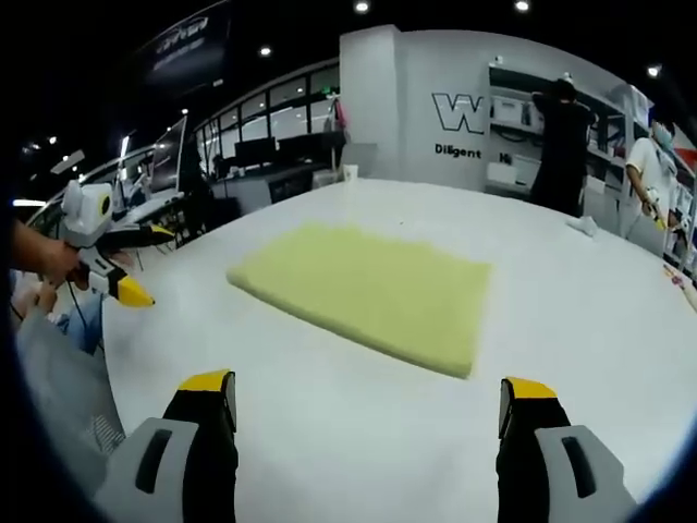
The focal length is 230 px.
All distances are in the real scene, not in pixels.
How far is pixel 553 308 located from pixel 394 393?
0.25 m

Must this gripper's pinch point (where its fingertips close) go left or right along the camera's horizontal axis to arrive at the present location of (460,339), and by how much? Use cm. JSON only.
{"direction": "right", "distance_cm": 8.5}

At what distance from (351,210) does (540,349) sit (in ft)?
1.76

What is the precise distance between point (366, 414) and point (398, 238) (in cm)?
33.7

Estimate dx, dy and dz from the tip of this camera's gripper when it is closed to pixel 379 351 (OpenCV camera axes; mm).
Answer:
(6, 20, 84)

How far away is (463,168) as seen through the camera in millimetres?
2204

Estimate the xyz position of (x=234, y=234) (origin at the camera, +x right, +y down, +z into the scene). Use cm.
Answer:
(-31.5, -9.4, 50.5)

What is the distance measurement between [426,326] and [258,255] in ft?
0.99

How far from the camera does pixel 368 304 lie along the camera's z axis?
262mm

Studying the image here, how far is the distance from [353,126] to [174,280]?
259.7 cm

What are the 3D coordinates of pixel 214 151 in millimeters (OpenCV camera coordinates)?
(-3810, -3112, 4436)

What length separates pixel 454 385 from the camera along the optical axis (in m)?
0.17

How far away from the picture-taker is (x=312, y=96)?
2947 millimetres

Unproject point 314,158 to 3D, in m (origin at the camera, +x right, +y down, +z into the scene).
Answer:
(-0.597, -1.429, 2.594)

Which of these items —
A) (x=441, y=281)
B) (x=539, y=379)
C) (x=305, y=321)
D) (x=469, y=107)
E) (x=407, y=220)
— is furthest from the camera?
(x=469, y=107)

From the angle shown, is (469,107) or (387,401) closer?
(387,401)

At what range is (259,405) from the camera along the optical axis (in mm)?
156

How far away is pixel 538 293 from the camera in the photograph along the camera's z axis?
10.52 inches

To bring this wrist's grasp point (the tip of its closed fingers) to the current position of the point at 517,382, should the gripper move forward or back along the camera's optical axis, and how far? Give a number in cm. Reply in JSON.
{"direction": "back", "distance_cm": 4.7}

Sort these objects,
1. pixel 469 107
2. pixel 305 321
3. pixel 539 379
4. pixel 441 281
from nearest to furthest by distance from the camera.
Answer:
1. pixel 539 379
2. pixel 305 321
3. pixel 441 281
4. pixel 469 107

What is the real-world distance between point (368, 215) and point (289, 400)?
1.570 feet

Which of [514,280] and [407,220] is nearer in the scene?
[514,280]

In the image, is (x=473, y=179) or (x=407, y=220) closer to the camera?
(x=407, y=220)

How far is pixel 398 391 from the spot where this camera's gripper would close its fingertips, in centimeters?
6.3

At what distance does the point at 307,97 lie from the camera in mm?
2981

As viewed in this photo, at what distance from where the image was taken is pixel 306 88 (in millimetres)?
2890

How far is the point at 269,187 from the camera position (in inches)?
78.24
